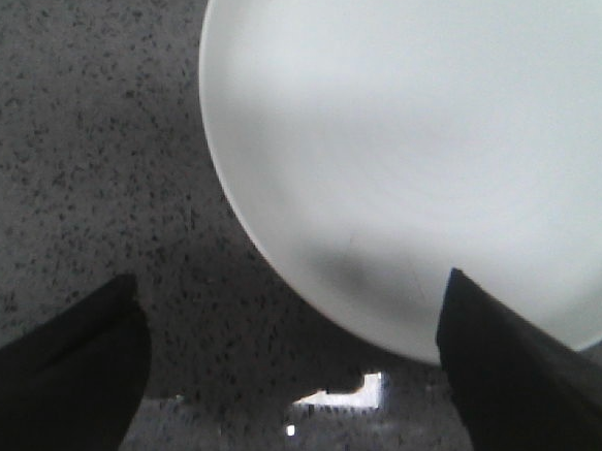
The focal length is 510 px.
- the surface at <521, 313> depth from viewpoint (centimeters): 18.6
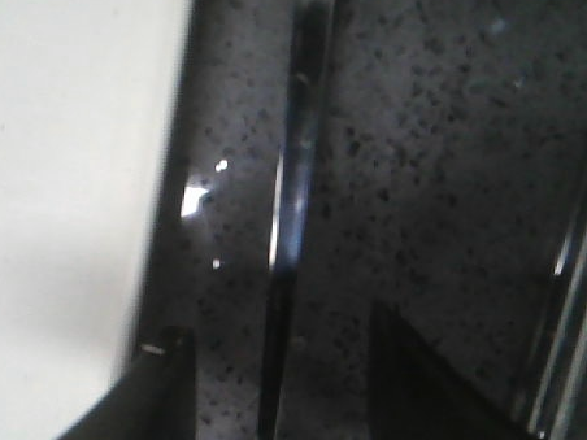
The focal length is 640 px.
- the surface at <208, 165> depth from viewpoint (centimeters): 13.5
